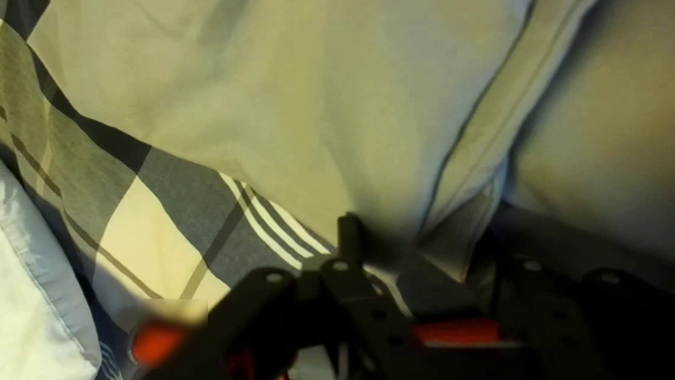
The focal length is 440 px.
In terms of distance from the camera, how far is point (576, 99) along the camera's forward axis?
0.416ft

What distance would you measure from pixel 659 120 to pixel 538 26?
0.151 feet

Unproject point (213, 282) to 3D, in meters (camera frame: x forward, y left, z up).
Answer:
(0.289, 0.082, -0.061)

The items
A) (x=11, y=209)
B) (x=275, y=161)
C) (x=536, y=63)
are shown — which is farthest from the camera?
(x=11, y=209)

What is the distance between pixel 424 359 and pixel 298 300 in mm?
45

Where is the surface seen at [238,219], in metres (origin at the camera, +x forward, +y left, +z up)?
(0.256, 0.058, -0.017)

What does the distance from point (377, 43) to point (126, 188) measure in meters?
0.244

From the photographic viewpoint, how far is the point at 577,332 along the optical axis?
9.2 cm

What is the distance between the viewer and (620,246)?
13.3cm

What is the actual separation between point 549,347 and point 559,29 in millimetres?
68

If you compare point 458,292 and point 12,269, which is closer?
point 458,292

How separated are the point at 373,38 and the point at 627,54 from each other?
0.066m

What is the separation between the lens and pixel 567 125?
0.426 ft

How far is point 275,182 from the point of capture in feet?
0.621

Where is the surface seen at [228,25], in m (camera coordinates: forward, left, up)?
(0.155, 0.038, 0.058)

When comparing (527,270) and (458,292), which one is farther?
(458,292)

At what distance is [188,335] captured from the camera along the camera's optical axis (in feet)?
0.314

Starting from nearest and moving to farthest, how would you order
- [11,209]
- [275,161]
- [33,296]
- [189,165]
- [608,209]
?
[608,209] → [275,161] → [189,165] → [33,296] → [11,209]

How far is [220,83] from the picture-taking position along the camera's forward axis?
0.573ft

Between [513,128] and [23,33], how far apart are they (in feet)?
1.099

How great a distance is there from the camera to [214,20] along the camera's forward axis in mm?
154

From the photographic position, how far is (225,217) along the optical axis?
0.864 feet

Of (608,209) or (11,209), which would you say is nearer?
(608,209)
